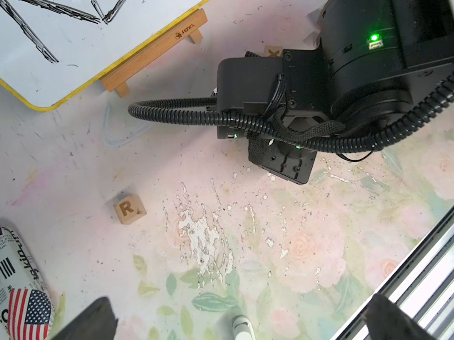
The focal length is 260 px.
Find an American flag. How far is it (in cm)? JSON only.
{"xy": [28, 324], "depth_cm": 32.9}
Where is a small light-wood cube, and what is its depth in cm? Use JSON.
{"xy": [128, 208], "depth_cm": 36.5}
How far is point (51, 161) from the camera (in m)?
0.41
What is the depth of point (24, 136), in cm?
41.6
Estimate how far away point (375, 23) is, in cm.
15.1
